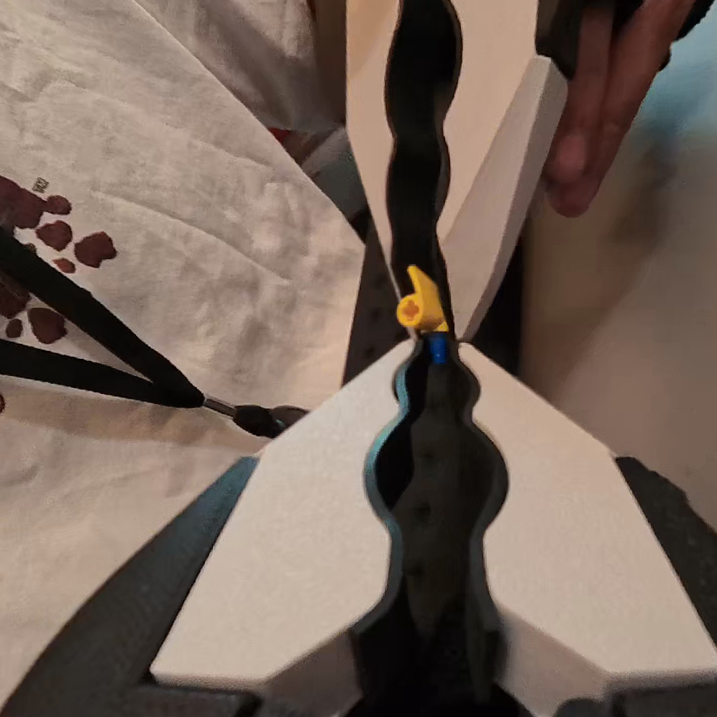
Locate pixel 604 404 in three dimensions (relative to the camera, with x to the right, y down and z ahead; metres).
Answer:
(0.085, 0.017, 0.186)

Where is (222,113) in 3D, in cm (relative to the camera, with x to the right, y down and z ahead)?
(-6.2, -11.7, 30.9)

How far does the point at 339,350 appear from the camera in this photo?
323 mm

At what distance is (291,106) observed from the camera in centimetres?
39.1

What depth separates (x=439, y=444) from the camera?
212mm

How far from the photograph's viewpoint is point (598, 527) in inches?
3.00

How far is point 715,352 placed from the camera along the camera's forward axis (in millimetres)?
162

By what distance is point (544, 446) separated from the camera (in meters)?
0.093

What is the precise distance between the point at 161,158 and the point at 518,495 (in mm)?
252

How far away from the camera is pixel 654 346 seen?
0.180 metres

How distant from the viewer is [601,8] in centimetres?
14.1

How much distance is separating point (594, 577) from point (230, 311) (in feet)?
0.806

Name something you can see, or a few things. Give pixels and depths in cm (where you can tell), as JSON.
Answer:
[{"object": "yellow connector", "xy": [420, 303], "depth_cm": 13.8}, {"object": "small blue pin", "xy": [436, 350]}]
